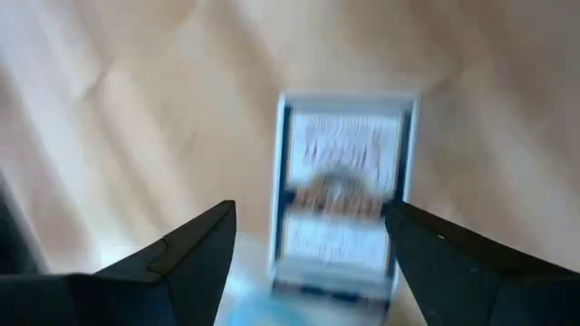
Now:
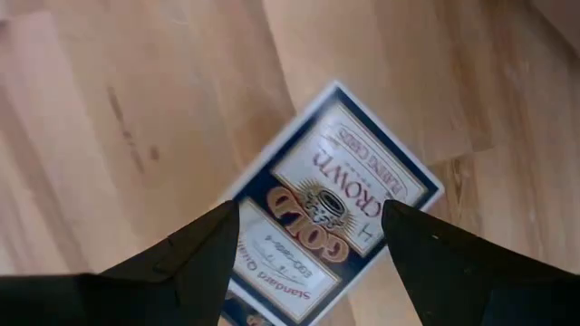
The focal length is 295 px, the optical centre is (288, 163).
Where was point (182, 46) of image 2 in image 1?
[186, 54]
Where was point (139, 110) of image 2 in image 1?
[168, 108]
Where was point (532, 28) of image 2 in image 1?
out of view
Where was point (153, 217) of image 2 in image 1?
[192, 184]
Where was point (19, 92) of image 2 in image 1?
[101, 116]
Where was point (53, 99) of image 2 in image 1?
[118, 114]
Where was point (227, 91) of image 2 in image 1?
[222, 77]
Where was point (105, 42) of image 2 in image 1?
[140, 67]
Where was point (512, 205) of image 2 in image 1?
[512, 111]
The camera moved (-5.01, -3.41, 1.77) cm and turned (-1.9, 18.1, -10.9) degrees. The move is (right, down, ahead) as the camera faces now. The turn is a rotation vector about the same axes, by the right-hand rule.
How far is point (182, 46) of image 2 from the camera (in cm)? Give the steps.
Match in image 1: (186, 54)
Lens distortion: small
Without the rotation = (186, 54) rotated by (1.9, -18.1, 10.9) degrees = (93, -8)
Disparity in x = 93 - 182 = -89 px
Pixels from centre = 93 - 288 = -195 px
Depth = (focal length * move right - pixels from centre * move ahead) / disparity = (295 * (-5.01) - (-195) * 1.77) / (-89) = (-1477.95 - (-345.15)) / (-89) = -1132.8 / (-89) = 12.7 cm
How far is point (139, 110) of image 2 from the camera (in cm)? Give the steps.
Match in image 1: (168, 108)
Lens distortion: small
Without the rotation = (168, 108) rotated by (1.9, -18.1, 10.9) degrees = (55, 49)
Disparity in x = 55 - 139 = -84 px
Pixels from centre = 55 - 288 = -233 px
Depth = (focal length * move right - pixels from centre * move ahead) / disparity = (295 * (-5.01) - (-233) * 1.77) / (-84) = (-1477.95 - (-412.41)) / (-84) = -1065.54 / (-84) = 12.7 cm
